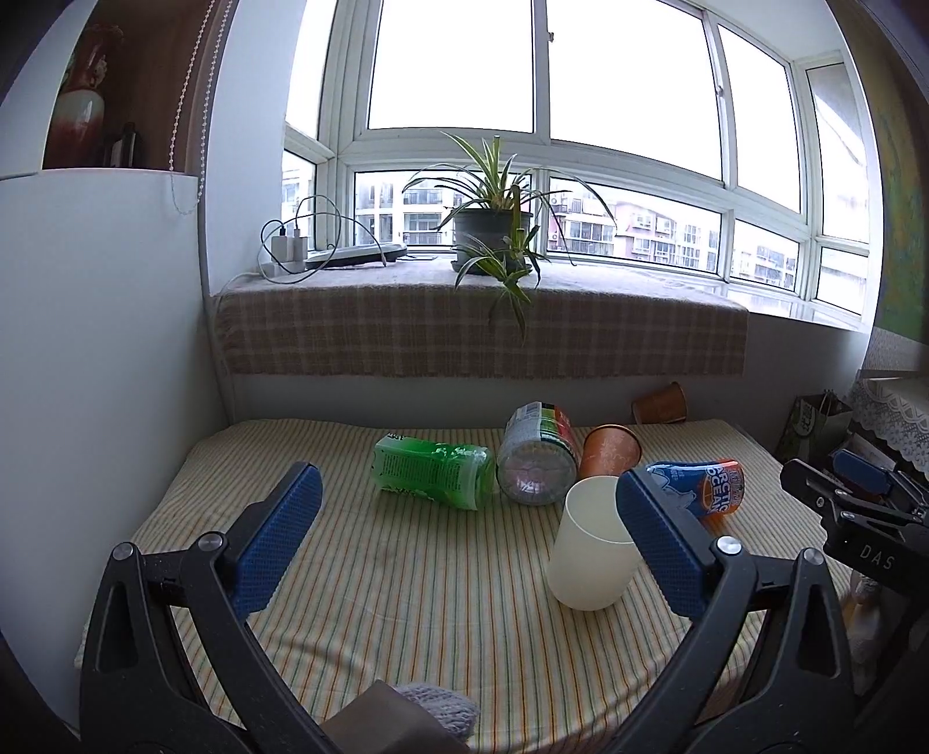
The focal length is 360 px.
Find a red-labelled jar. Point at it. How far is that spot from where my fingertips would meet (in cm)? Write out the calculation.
Where the fingertips would meet: pixel (465, 461), depth ≈ 13.1 cm
Red-labelled jar: pixel (537, 461), depth ≈ 33.0 cm
Forward = object depth - fingertip depth = 33.0 - 13.1 = 19.9 cm
Right of the fingertips ≈ 6.9 cm
Down from the fingertips ≈ 5.4 cm
Distance = √(forward² + right² + down²) = √(19.9² + 6.9² + 5.4²) = 21.7 cm
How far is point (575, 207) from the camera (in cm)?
116.3
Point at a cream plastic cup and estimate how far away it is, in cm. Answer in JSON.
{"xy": [590, 548], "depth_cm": 20.2}
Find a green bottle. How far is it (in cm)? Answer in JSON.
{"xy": [436, 472], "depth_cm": 32.7}
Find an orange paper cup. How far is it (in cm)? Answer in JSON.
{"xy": [610, 449], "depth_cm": 34.7}
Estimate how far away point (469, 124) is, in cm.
102.5
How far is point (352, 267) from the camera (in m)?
0.662
